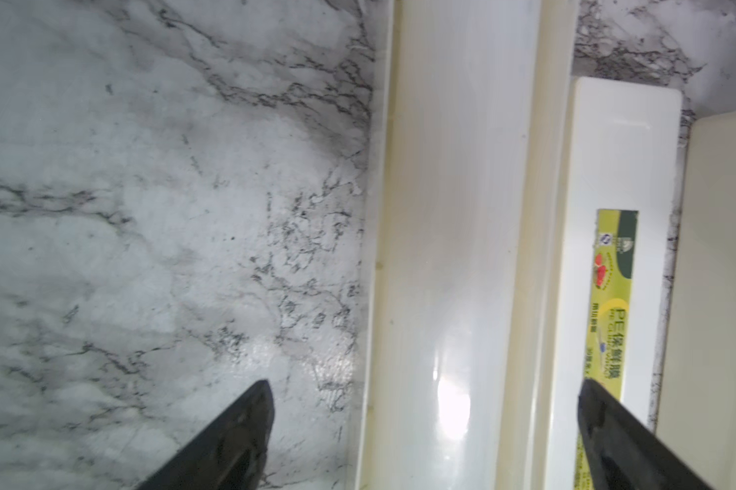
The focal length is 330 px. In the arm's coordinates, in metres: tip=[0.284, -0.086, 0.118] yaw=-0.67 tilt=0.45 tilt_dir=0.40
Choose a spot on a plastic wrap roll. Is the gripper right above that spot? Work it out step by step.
Plastic wrap roll: pixel (472, 12)
Spot straight below the gripper: (377, 283)
Offset right in the image ≈ 0.027 m
Offset up in the image ≈ 0.114 m
Image right, in the arm's axes = (cos(yaw), sin(yaw)) = (cos(-0.67), sin(-0.67)) = (0.784, -0.621)
Image up, in the arm's axes = (-sin(yaw), cos(yaw)) = (0.621, 0.784)
Move = offset right × image right + offset up × image up = 0.027 × (0.784, -0.621) + 0.114 × (0.621, 0.784) = (0.092, 0.073) m
New position = tip + move = (0.284, -0.086) + (0.092, 0.073) = (0.376, -0.013) m
Distance to move = √(0.092² + 0.073²) = 0.117 m
Lined up (within 0.02 m)? 0.117 ≥ 0.02, so no
